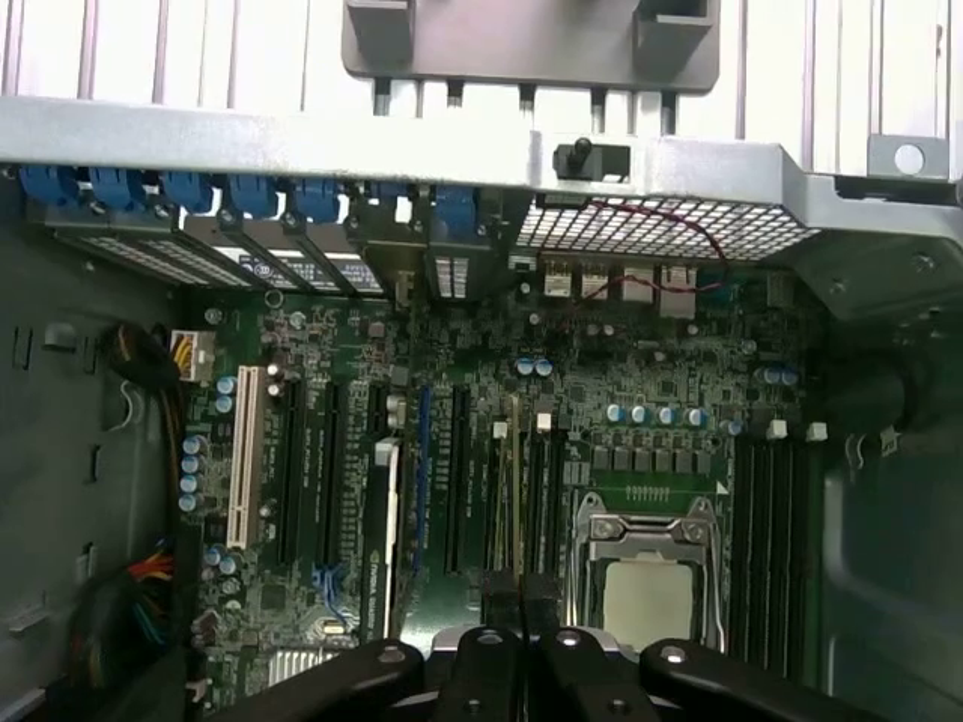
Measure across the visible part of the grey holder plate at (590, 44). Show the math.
Physical size ~ 20.6 cm
Opposite edges: (342, 45), (718, 45)
Size in the image = 718 - 342 = 376 px
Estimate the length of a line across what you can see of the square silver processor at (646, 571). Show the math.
Physical size ~ 7.4 cm
Opposite edges: (571, 571), (718, 571)
Size in the image = 718 - 571 = 147 px
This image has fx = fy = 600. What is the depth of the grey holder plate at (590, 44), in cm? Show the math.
Depth = focal length * physical size / size in the image = 600 * 20.6 / 376 = 32.9 cm
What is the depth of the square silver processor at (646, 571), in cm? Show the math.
Depth = focal length * physical size / size in the image = 600 * 7.4 / 147 = 30.2 cm
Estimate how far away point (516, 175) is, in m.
0.151
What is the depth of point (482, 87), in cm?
32.6
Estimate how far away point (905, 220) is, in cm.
17.1
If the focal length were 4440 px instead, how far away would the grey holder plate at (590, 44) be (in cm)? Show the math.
Depth = focal length * physical size / size in the image = 4440 * 20.6 / 376 = 243.3 cm
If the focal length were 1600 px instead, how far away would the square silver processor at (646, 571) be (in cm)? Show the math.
Depth = focal length * physical size / size in the image = 1600 * 7.4 / 147 = 80.5 cm
